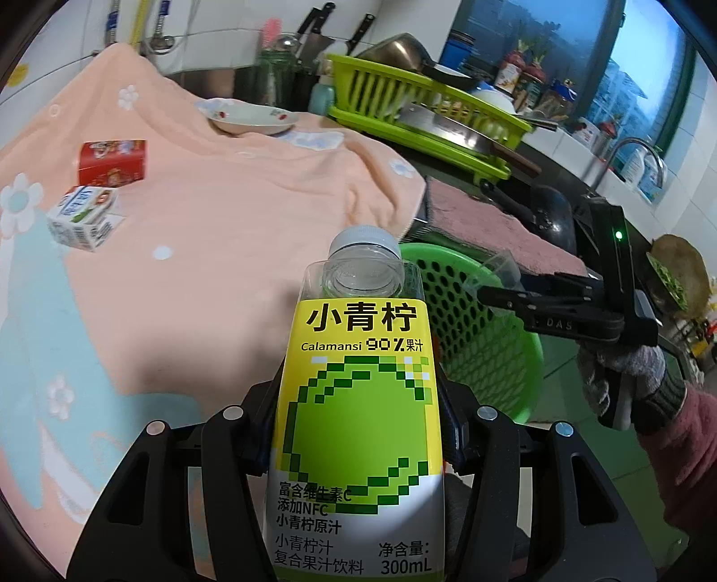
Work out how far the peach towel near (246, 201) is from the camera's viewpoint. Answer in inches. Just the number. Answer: 11.2
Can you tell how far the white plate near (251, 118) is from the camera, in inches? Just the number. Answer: 18.4
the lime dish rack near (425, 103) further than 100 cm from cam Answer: No.
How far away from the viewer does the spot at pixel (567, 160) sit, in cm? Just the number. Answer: 65.8
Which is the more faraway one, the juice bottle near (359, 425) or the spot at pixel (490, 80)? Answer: spot at pixel (490, 80)
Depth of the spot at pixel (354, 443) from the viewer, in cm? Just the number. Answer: 7.0
